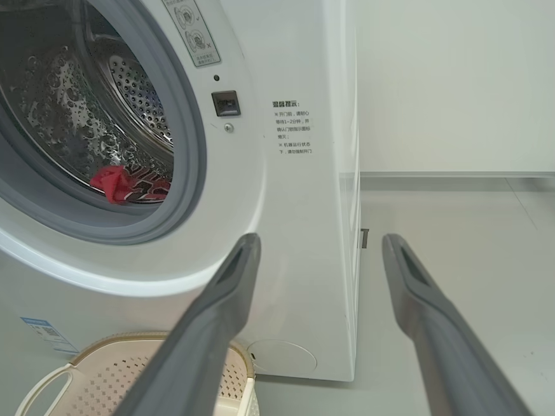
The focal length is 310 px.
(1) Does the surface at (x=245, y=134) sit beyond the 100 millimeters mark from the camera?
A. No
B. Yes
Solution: B
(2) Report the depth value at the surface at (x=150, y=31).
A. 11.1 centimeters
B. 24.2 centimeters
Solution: B
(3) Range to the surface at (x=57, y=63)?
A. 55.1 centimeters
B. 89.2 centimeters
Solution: A
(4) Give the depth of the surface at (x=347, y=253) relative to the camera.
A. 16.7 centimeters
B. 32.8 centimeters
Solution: B
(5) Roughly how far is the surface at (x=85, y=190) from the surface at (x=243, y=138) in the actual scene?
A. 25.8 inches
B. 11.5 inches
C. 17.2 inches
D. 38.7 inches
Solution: B
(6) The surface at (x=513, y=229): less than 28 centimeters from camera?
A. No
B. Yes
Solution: A
